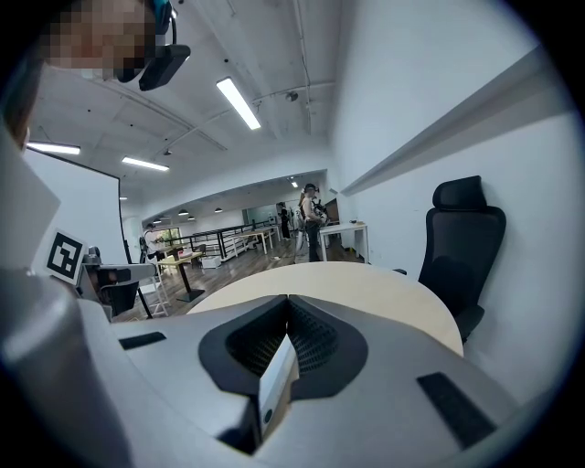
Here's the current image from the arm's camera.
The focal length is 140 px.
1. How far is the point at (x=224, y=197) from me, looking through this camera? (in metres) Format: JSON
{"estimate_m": 4.85}
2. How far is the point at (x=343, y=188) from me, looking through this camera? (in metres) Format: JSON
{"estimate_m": 2.72}
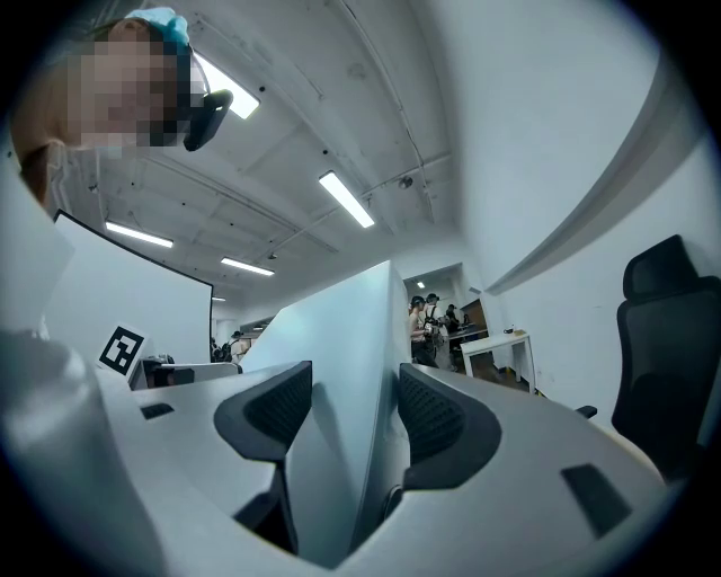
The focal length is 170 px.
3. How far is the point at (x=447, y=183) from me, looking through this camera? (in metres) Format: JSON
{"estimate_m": 2.23}
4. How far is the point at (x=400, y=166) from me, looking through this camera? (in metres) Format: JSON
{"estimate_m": 2.15}
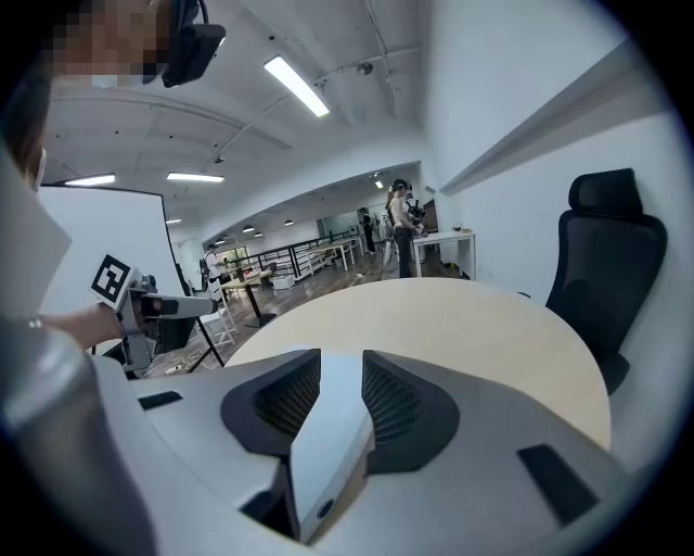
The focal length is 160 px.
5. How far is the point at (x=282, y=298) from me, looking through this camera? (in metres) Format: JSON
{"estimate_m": 3.34}
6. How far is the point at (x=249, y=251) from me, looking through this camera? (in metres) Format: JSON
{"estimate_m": 5.29}
